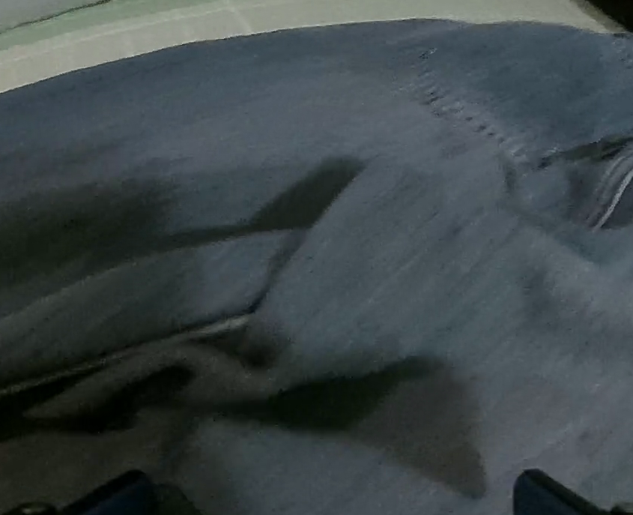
**Question:** How far does the camera sit from the spot at x=251, y=1 (millimetres)? Answer in a sentence.
**Answer:** I'd estimate 375 mm.

**Question:** From where this photo was taken, how far away is the spot at x=27, y=463 (millimetres)? Tell me briefly.
**Answer:** Around 137 mm.

**Question:** Estimate the true distance between the spot at x=83, y=7 and the spot at x=27, y=463. (Unit: millimetres) Tell me briefly.
**Answer:** Somewhere around 348 mm.

**Question:** What's the depth of the spot at x=19, y=468 in this frame (millimetres)? Answer in a sentence.
**Answer:** The depth is 136 mm.

**Question:** Between the spot at x=344, y=11 and the spot at x=408, y=465, what's closest to the camera? Answer in a sentence.
**Answer:** The spot at x=408, y=465 is nearer the lens.

